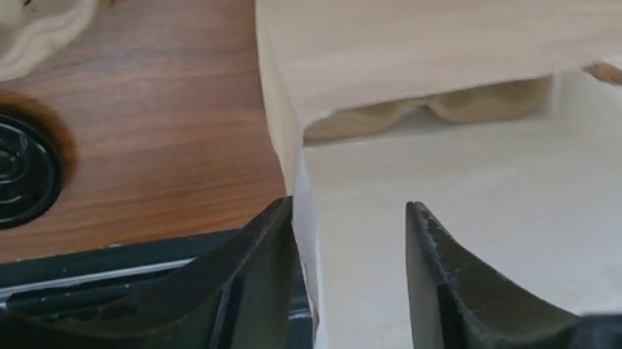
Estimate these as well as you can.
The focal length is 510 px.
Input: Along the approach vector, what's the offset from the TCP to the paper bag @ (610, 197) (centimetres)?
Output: About 9.2 centimetres.
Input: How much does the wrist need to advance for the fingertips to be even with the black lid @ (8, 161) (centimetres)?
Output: About 13.5 centimetres.
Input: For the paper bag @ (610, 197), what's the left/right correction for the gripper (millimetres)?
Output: Right 151 millimetres.
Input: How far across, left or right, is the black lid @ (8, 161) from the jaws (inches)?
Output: Left 9.7 inches.
